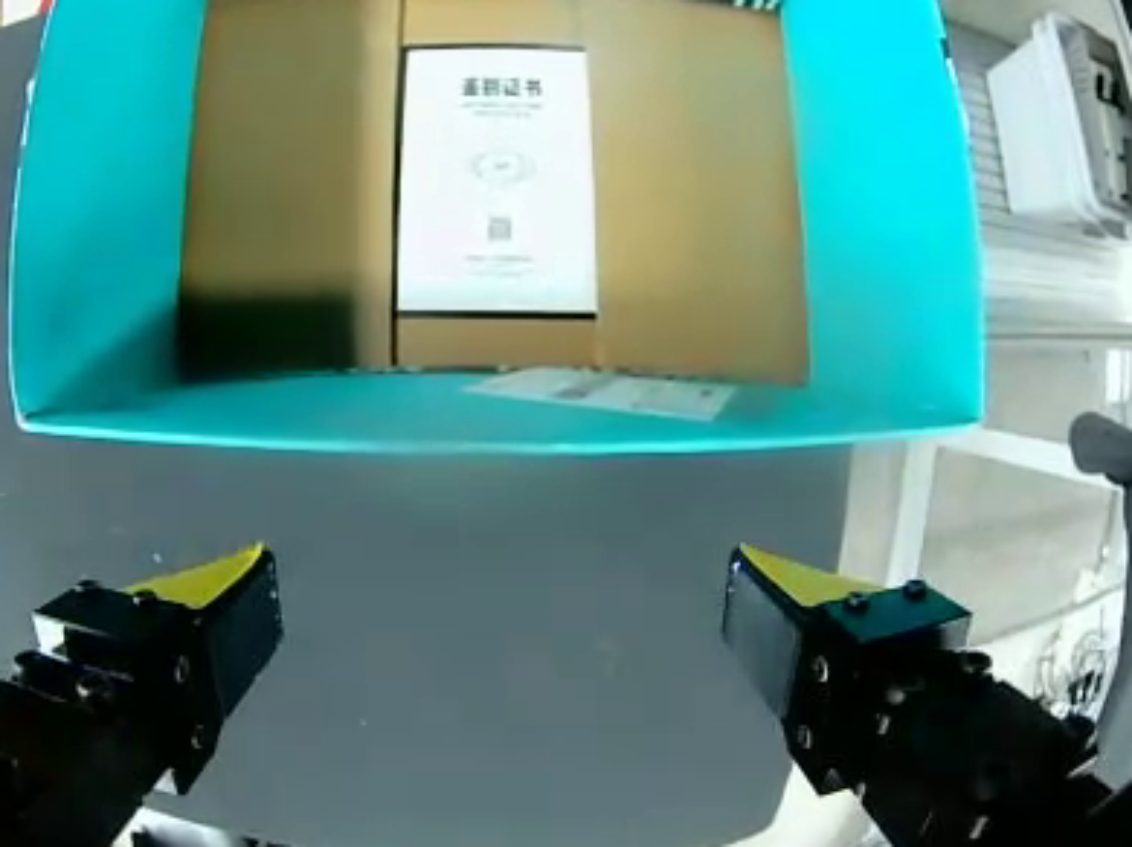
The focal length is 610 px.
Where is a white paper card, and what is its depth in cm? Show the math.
Position in the image: (494, 216)
Edges: (399, 179), (590, 179)
Apparent span = 590 − 399 = 191 px
Actual span ≈ 11.2 cm
Depth = focal length × actual span ÷ apparent span = 610 × 11.2 ÷ 191 = 35.8 cm
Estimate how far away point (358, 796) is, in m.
0.353
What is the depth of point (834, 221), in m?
0.308
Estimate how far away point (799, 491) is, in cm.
35.1
